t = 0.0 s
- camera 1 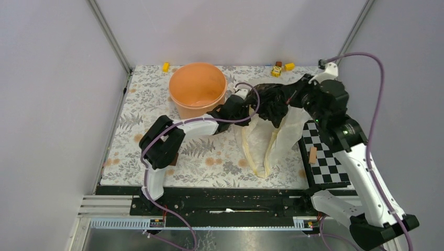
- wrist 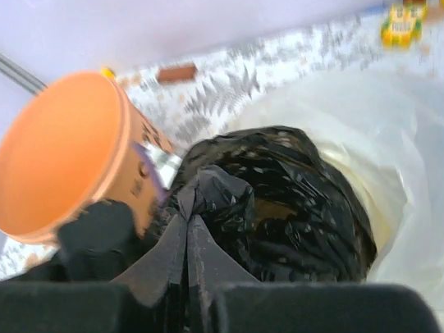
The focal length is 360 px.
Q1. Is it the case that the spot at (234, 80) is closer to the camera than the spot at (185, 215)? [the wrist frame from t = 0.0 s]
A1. No.

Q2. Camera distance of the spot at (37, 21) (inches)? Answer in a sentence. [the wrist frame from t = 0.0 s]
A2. It's about 28.2 inches away.

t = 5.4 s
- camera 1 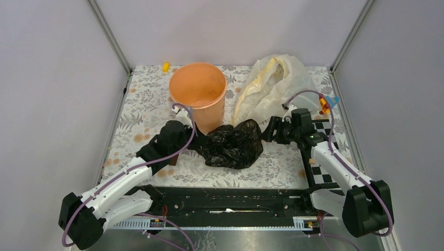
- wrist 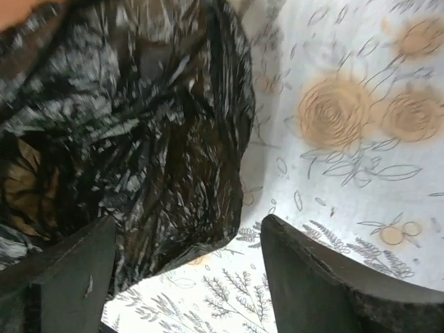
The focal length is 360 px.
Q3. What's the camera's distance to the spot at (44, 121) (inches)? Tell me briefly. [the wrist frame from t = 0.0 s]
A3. 20.1 inches, roughly.

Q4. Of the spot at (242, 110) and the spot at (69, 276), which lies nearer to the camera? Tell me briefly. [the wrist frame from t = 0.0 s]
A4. The spot at (69, 276), I think.

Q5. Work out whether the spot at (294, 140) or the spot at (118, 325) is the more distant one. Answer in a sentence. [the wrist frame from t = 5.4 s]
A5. The spot at (118, 325) is farther.

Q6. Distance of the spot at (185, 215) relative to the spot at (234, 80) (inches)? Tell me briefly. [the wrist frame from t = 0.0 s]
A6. Estimated: 22.6 inches.

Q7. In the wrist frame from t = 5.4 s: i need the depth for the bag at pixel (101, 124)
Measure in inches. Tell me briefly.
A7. Somewhere near 7.9 inches.

